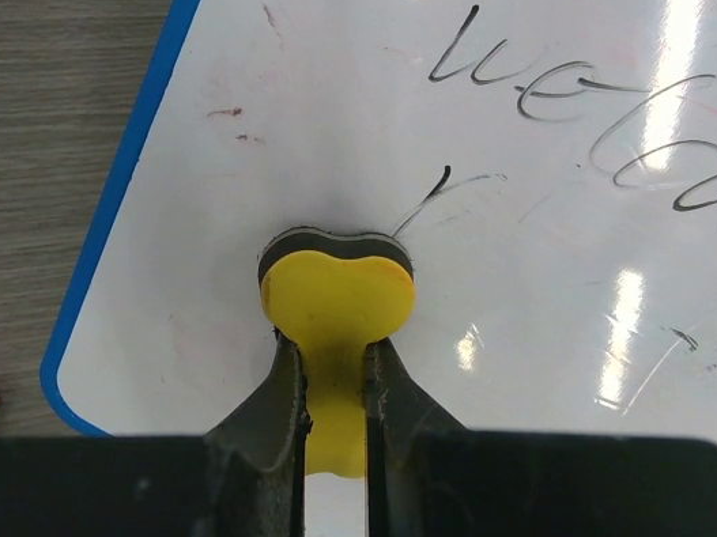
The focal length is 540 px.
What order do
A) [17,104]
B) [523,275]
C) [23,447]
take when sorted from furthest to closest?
[17,104] > [523,275] > [23,447]

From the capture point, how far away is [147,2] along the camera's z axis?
215 mm

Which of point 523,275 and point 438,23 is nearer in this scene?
point 438,23

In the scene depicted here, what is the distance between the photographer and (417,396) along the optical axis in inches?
3.93

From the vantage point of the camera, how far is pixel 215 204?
13.6 centimetres

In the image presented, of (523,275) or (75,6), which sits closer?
(523,275)

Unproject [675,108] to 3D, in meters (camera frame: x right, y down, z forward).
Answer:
(0.069, -0.035, 0.116)

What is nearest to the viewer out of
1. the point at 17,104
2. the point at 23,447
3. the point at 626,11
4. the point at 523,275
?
the point at 23,447

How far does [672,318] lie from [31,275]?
0.220 meters

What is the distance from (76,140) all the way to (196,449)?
213 mm

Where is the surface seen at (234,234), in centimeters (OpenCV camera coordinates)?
(-3.2, -0.9, 13.9)

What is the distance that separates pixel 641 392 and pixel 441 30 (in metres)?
0.111

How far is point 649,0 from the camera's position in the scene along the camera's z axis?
0.358 ft

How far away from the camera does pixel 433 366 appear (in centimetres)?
15.2

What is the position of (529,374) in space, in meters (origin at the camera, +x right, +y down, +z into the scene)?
(0.049, 0.030, 0.151)

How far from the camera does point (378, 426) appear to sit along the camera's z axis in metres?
0.086

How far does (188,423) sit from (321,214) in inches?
3.47

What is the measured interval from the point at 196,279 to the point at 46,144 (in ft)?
0.366

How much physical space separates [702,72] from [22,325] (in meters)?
0.233

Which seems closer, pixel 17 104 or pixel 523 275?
pixel 523 275

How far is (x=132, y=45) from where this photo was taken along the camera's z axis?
214 millimetres

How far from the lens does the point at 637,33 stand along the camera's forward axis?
0.112m

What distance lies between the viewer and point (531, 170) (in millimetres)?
127
